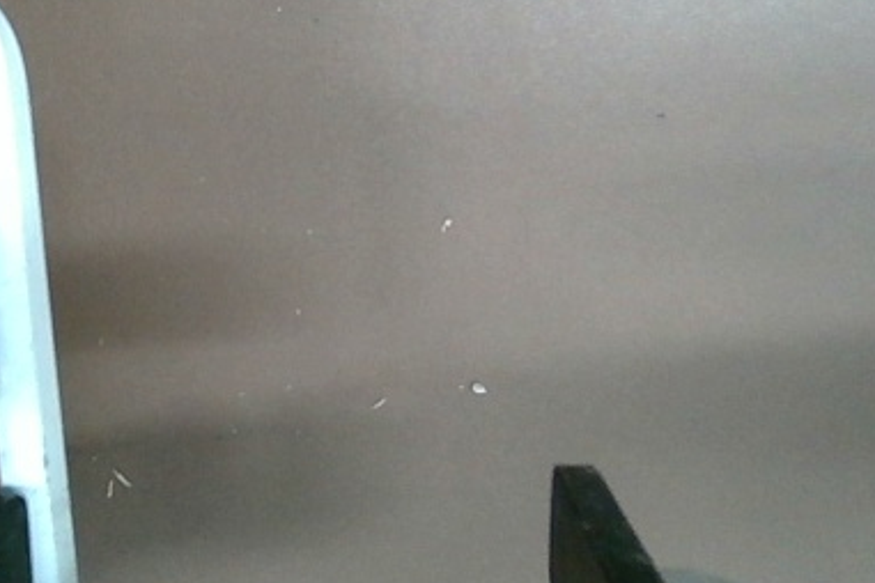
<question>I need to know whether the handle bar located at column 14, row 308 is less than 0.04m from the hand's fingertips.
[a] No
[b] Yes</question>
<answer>a</answer>
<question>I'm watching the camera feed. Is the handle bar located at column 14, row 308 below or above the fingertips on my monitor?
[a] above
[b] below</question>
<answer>a</answer>
